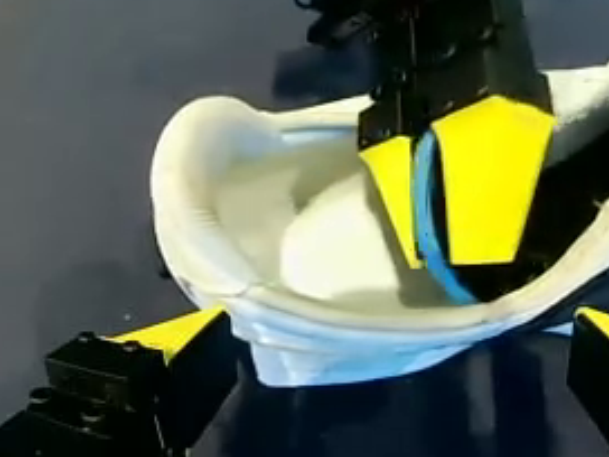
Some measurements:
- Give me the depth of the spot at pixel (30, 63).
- approximately 29.3 centimeters
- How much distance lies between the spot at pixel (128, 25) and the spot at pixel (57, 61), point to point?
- approximately 6.0 centimeters
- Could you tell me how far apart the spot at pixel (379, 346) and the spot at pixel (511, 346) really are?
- approximately 9.7 centimeters
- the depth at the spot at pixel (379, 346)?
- approximately 12.0 centimeters
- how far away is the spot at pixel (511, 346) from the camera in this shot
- approximately 18.6 centimeters
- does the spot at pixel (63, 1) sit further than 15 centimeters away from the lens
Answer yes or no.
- yes
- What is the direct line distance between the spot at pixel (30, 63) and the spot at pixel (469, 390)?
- approximately 34.4 centimeters
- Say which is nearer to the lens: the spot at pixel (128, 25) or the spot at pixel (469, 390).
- the spot at pixel (469, 390)
